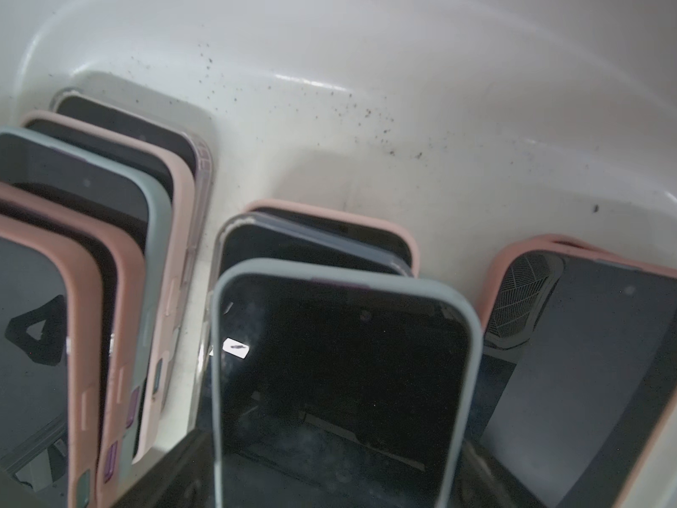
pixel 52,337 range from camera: 88 mm.
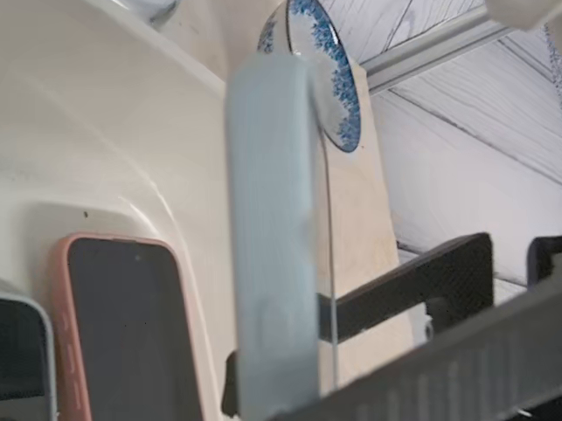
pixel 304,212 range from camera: 79 mm.
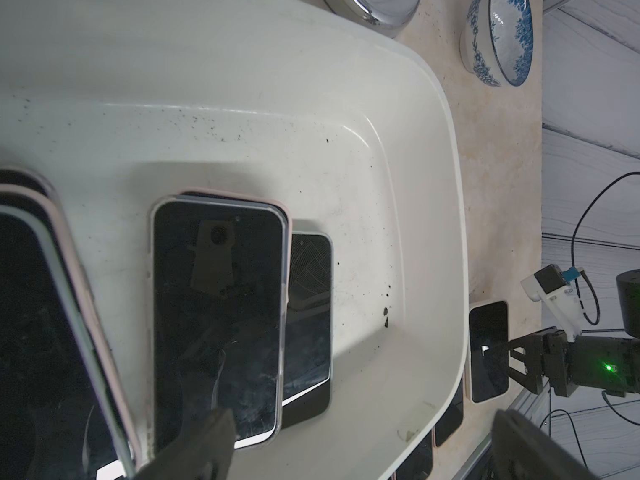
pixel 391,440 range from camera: 214 mm.
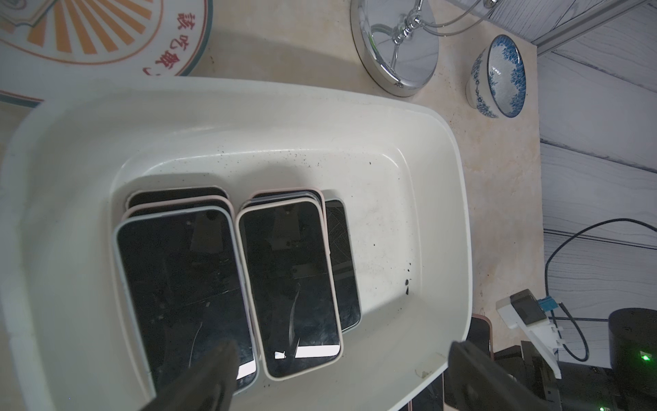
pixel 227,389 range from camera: 84 mm.
